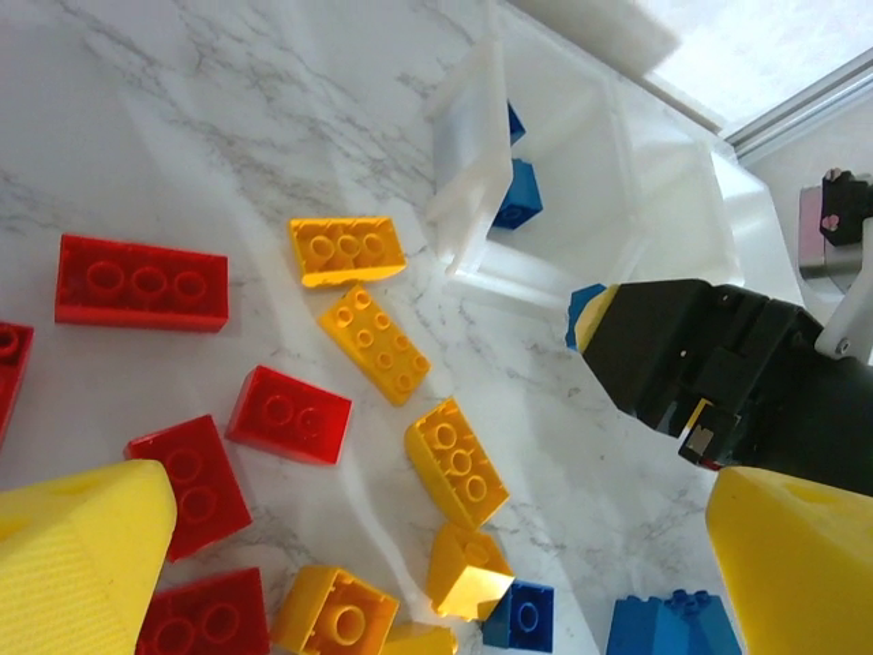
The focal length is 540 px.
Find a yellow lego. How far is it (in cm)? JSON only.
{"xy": [359, 326], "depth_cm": 28.7}
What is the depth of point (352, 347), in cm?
28.2
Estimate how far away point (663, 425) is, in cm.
20.6
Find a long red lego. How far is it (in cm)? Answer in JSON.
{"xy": [113, 283], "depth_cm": 21.7}
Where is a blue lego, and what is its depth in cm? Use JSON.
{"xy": [520, 624], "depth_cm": 26.7}
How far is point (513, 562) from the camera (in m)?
0.30
